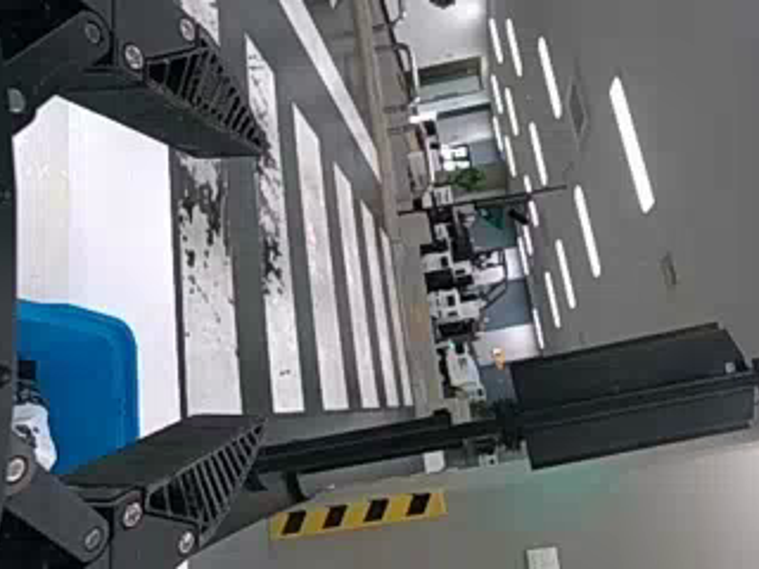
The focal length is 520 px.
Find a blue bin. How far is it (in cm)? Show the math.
Location: (77, 378)
Edge pixels: (41, 387), (136, 357)
Size in the image = √((136 − 41)² + (387 − 357)²) = 100 px
True size ≈ 7.5 cm
Depth = focal length × true size / size in the image = 520 × 7.5 / 100 = 39.0 cm
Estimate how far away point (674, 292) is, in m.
4.354
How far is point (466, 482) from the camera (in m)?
2.441
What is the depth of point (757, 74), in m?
2.629
